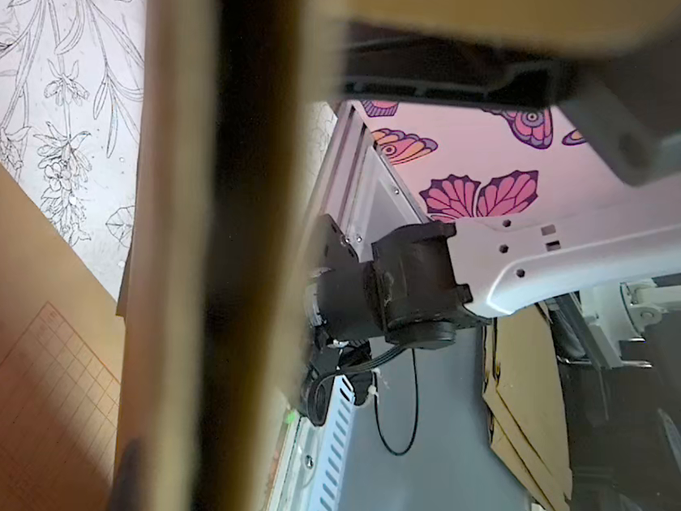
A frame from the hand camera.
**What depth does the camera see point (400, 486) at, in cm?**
I'd estimate 64 centimeters.

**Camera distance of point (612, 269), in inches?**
Depth: 17 inches.

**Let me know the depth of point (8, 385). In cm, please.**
28 centimeters or so.

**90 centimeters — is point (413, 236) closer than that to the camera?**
Yes

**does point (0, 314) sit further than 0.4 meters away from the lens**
No

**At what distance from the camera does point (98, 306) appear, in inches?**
Somewhere near 13 inches.

